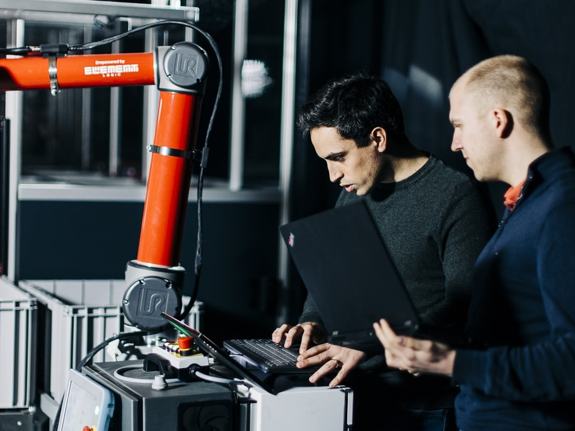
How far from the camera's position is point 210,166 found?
15.6 feet

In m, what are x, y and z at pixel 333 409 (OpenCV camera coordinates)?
(0.08, 0.35, 1.62)

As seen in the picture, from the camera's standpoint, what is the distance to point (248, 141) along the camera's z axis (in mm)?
6032

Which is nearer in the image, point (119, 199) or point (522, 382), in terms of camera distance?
point (522, 382)

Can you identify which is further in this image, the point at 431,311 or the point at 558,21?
the point at 558,21

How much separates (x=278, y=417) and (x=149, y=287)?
42 centimetres

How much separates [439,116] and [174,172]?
4.23ft

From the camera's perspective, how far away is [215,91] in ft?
13.7

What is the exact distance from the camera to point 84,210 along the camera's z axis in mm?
3006

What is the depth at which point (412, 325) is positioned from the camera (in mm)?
1329

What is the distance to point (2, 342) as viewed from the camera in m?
2.38

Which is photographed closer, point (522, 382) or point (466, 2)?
point (522, 382)

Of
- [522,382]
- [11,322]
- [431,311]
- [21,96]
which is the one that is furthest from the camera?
[21,96]

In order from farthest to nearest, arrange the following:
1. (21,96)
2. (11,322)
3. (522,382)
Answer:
1. (21,96)
2. (11,322)
3. (522,382)

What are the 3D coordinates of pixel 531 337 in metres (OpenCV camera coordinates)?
(0.37, 0.19, 1.39)

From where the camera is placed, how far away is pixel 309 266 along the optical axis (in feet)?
4.91

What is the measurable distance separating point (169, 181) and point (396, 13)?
5.03 feet

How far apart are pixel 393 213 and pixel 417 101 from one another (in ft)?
3.72

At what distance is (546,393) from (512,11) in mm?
1554

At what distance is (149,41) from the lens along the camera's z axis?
136 inches

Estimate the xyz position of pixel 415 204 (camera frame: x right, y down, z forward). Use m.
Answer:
(0.26, -0.02, 1.89)

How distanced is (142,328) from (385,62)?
164 centimetres

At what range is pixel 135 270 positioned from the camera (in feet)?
6.06
